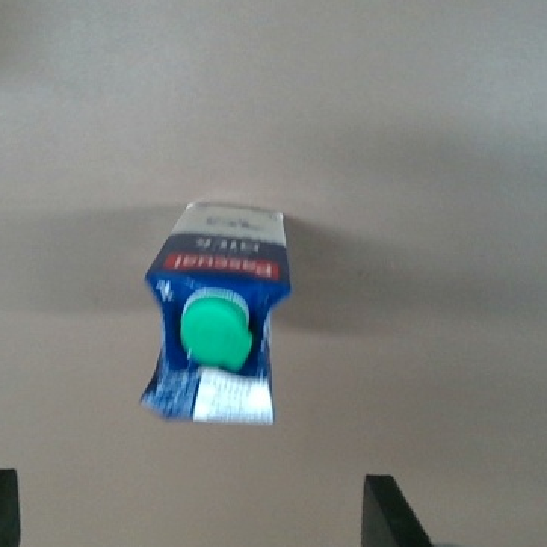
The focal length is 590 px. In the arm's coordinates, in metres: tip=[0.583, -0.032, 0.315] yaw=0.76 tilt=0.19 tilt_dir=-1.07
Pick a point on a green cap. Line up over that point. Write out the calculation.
Green cap: pixel (215, 333)
Spot straight below the gripper: (217, 353)
Offset right in the image: about 0.000 m
Offset up in the image: about 0.010 m
Image right, in the arm's axes = (cos(yaw), sin(yaw)) = (cos(0.76), sin(0.76)) = (0.725, 0.689)
Image up, in the arm's axes = (-sin(yaw), cos(yaw)) = (-0.689, 0.725)
Move = offset right * image right + offset up * image up = 0.000 * (0.725, 0.689) + 0.010 * (-0.689, 0.725) = (-0.007, 0.007) m
Target = tip + move = (0.583, -0.032) + (-0.007, 0.007) = (0.576, -0.025) m
Distance to move = sqrt((-0.007)^2 + 0.007^2) = 0.010 m
Already lined up (within 0.02 m)? 0.010 < 0.02, so yes
